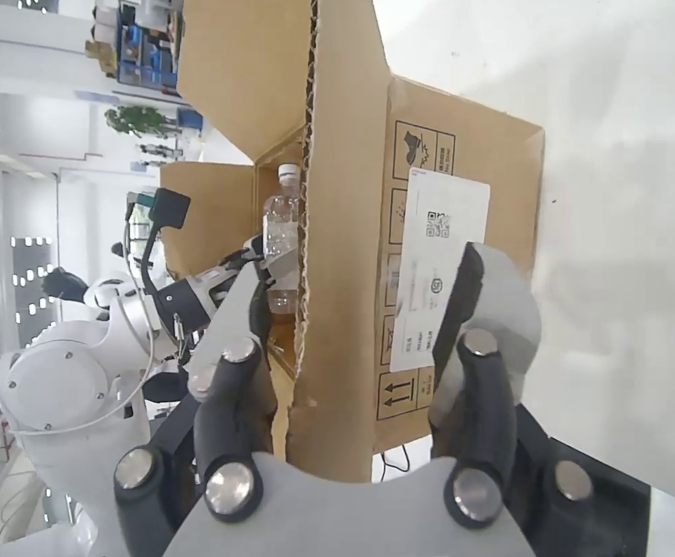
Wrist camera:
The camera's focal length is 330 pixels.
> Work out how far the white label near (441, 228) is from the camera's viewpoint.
0.20 m
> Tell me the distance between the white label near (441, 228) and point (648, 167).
0.14 m
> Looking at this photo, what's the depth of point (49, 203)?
5.36 m
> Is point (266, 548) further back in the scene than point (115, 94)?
no
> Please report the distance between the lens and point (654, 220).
0.17 m
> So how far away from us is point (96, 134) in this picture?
5.27 m
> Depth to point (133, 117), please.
4.93 m
